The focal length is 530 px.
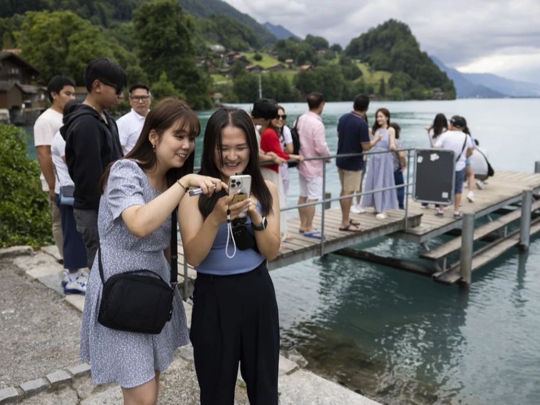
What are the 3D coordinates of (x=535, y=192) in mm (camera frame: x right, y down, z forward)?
(7090, -258, 14091)

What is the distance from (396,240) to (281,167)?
23.2ft

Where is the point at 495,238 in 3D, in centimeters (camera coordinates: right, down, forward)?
(529, 84, 1242)

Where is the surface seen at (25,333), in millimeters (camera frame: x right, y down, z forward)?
(-2067, 1109, 4507)

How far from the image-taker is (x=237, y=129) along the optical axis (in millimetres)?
2314

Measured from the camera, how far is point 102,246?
7.26 feet

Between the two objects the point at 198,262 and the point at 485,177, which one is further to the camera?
the point at 485,177

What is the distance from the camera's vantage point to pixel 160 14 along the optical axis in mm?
74486

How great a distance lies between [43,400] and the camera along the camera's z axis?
11.4ft

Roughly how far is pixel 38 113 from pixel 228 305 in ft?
203

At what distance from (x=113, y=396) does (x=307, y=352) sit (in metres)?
3.83

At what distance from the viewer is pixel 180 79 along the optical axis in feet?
241

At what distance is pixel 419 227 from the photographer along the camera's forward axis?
29.0 ft

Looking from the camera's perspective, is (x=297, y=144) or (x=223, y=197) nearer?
(x=223, y=197)

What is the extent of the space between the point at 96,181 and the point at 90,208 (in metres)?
0.26

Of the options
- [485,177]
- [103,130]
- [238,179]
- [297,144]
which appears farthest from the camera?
[485,177]

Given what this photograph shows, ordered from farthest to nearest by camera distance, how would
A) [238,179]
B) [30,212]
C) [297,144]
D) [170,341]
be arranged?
1. [30,212]
2. [297,144]
3. [170,341]
4. [238,179]

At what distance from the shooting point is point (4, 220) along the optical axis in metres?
8.07

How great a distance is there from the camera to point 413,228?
874 cm

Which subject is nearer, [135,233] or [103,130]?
[135,233]

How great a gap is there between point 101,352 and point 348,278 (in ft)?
27.6

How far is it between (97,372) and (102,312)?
301mm

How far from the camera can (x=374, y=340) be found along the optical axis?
7.44m
